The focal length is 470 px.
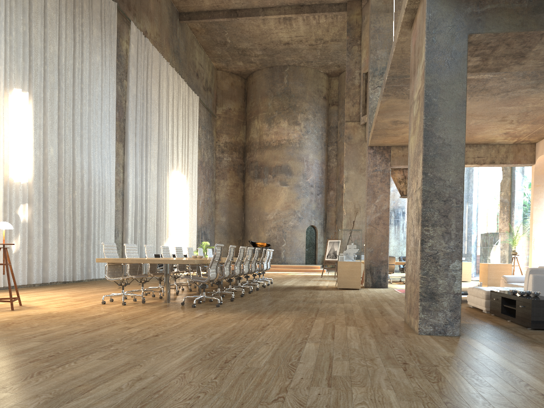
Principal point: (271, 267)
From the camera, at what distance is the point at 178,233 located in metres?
20.8

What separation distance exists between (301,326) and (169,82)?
54.5 feet

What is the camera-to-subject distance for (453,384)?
10.3ft

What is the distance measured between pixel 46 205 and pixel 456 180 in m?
9.79

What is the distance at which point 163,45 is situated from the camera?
19006 millimetres

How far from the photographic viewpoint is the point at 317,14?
19955 millimetres

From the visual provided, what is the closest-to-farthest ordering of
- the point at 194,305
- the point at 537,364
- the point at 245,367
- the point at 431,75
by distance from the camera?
the point at 245,367 → the point at 537,364 → the point at 431,75 → the point at 194,305

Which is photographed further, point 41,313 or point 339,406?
point 41,313

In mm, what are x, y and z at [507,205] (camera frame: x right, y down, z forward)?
(8180, -2127, 16210)

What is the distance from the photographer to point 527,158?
477 inches

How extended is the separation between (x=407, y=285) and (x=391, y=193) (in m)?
20.7

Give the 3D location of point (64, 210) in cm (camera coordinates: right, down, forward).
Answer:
(-541, -147, 1218)

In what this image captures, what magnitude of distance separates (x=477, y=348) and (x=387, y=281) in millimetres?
8392

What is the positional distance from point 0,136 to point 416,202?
346 inches

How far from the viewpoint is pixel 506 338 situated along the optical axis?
5024 mm

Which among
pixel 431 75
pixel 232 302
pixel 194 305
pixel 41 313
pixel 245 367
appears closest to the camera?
pixel 245 367

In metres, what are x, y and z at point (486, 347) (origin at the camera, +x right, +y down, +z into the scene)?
(2.07, 0.77, 4.50)

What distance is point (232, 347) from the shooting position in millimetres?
4274

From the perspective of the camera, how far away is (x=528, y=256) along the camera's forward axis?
86.9 feet

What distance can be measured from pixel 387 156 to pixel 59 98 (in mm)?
8666

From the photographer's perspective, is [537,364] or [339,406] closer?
[339,406]

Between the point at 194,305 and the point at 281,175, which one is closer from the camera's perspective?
the point at 194,305

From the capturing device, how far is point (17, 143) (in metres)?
10.3
